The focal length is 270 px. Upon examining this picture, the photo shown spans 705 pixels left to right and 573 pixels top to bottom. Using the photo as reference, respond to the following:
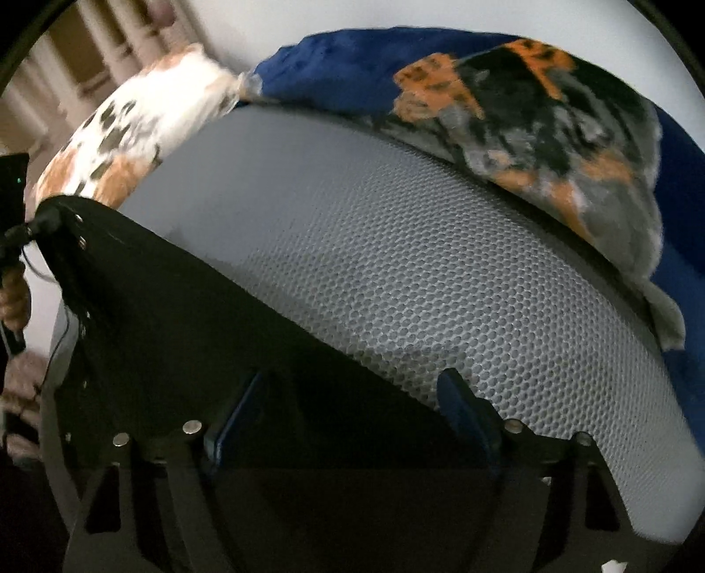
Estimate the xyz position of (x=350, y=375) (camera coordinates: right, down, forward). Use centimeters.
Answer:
(-0.1, 4.0, 14.7)

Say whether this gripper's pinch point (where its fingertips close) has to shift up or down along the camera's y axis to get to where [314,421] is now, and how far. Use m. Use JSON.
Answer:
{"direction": "down", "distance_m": 0.028}

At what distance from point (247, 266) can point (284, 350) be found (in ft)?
0.263

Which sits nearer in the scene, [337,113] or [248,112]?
[337,113]

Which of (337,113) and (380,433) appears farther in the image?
(337,113)

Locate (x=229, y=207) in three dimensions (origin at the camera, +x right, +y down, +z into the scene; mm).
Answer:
(-120, -94, 239)

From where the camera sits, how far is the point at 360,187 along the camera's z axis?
210 millimetres

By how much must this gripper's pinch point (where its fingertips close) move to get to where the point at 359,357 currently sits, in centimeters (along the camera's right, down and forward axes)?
(0.3, -0.5, 2.4)

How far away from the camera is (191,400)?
0.519 feet

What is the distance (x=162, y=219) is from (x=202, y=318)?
0.194 metres

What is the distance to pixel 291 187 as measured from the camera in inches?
9.01

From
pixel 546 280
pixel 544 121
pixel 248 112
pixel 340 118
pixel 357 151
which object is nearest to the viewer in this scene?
pixel 544 121

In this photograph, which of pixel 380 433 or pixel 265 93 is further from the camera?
pixel 265 93

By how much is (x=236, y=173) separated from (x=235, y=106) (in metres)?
0.288

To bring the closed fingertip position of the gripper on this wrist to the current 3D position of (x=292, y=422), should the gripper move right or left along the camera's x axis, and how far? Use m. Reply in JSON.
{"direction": "left", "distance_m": 0.034}

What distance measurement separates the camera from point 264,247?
0.667 ft

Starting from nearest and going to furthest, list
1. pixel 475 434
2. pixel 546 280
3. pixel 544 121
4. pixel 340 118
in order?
pixel 475 434, pixel 544 121, pixel 546 280, pixel 340 118

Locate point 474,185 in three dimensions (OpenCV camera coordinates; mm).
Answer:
(98, -94, 188)

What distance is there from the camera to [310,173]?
0.232 metres

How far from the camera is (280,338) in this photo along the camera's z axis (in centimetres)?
16.4

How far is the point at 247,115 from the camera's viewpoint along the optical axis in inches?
13.91

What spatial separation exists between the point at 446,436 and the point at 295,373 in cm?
9.0

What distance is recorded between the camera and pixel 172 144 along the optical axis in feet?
1.249

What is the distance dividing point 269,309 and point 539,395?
0.176 m

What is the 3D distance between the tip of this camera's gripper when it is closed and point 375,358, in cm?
2.5

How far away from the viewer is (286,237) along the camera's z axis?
0.202m

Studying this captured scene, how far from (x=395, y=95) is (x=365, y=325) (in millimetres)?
185
